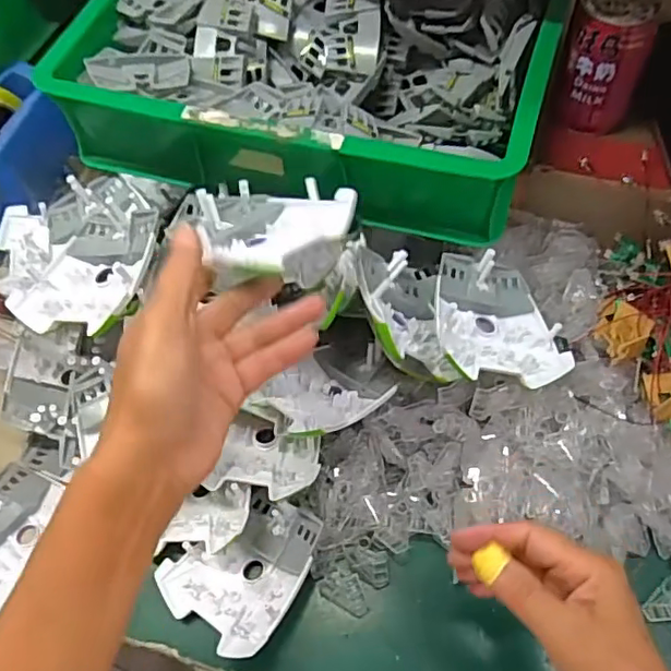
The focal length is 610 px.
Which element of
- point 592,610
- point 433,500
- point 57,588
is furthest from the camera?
point 433,500

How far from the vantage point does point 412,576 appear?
42.4 centimetres

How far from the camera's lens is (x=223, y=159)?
0.497 m

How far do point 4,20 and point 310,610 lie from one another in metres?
0.623

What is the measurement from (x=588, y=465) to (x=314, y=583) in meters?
0.217

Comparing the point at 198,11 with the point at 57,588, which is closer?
the point at 57,588

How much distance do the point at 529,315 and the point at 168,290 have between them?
280 mm

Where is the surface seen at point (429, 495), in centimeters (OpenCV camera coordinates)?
(7.0, 12.0, 43.6)

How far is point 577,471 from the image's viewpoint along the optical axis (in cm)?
42.6

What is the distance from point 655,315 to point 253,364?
319mm

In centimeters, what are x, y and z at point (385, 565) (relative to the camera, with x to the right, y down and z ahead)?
(3.8, 17.1, 42.9)

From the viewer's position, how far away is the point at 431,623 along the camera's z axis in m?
0.410

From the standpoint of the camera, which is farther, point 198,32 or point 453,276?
point 198,32

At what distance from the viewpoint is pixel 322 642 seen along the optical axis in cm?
41.4

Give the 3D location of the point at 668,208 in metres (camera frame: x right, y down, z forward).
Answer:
(0.266, -0.097, 0.496)

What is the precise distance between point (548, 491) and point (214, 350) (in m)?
0.249

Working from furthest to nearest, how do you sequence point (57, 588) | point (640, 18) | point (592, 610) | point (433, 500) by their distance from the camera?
point (640, 18) → point (433, 500) → point (592, 610) → point (57, 588)

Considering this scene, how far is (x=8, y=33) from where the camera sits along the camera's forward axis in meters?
0.661

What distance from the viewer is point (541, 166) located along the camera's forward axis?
0.532 metres

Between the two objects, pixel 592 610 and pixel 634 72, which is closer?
pixel 592 610

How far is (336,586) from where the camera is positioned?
42.7 centimetres

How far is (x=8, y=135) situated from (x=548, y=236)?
48.5cm

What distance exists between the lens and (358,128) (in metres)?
0.477
